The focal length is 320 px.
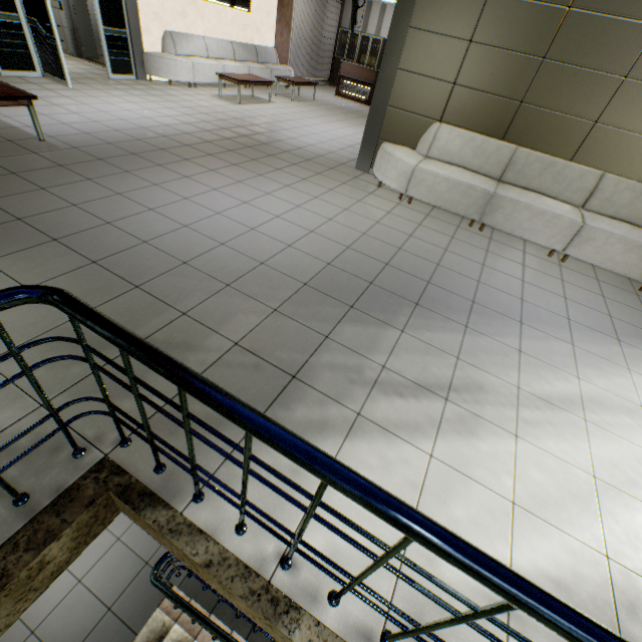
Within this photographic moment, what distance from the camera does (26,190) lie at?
336cm

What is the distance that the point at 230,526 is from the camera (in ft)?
4.94

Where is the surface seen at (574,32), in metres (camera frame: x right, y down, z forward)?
(3.21, -3.66, 4.07)

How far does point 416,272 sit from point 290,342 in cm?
192

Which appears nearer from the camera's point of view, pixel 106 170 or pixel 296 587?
pixel 296 587

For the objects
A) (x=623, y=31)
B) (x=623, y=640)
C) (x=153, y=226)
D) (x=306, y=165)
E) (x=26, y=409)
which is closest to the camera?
(x=623, y=640)

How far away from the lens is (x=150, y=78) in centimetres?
857

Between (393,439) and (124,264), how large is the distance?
2.59 metres

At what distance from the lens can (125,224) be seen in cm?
324

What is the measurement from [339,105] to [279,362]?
12670 millimetres

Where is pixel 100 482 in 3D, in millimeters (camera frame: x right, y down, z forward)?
(-1054, 771, 1537)

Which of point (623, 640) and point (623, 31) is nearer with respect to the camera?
point (623, 640)

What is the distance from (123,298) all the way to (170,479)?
4.94 ft

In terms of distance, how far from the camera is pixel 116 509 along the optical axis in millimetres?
1660

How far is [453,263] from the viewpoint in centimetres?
400

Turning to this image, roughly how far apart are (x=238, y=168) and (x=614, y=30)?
5133mm

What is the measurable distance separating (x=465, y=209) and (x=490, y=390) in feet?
11.2

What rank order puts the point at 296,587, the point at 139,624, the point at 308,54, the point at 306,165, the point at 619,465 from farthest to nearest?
the point at 308,54 > the point at 306,165 > the point at 139,624 > the point at 619,465 > the point at 296,587

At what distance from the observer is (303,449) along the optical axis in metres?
0.82

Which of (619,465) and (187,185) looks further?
(187,185)

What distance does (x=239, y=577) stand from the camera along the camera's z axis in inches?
54.1

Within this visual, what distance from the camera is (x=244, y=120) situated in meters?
7.38

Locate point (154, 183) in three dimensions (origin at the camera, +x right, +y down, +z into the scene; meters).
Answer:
(-2.10, -1.75, 4.07)
